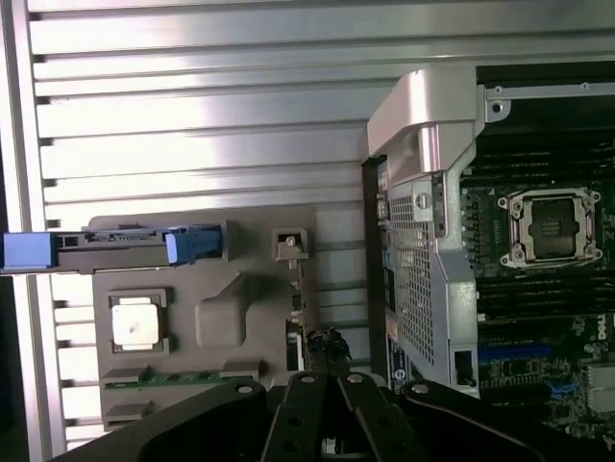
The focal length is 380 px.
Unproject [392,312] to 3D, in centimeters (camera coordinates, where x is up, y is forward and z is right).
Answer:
(-6.8, 33.5, 7.6)

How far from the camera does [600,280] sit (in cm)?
36.5

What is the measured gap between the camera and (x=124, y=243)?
0.218 metres

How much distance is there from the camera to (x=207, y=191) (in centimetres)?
37.3

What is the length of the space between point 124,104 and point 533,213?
16.17 inches

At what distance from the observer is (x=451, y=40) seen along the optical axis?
0.370m

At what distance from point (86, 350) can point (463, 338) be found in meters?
0.352

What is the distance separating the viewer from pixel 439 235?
8.86 inches

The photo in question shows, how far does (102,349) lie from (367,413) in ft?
1.170

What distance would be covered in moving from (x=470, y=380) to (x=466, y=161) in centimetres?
12.6

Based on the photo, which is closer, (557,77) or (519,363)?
(557,77)

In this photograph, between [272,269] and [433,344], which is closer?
[433,344]

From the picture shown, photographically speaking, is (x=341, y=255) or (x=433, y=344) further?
(x=341, y=255)

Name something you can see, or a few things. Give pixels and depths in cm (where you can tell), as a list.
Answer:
- gpu [296, 308]: 30.5 cm
- tray [251, 290]

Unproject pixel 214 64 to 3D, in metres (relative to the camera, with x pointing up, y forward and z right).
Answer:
(0.167, 0.368, -0.090)

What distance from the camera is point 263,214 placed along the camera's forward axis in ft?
1.217

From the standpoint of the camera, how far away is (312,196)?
0.376 m

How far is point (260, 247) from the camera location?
0.371m
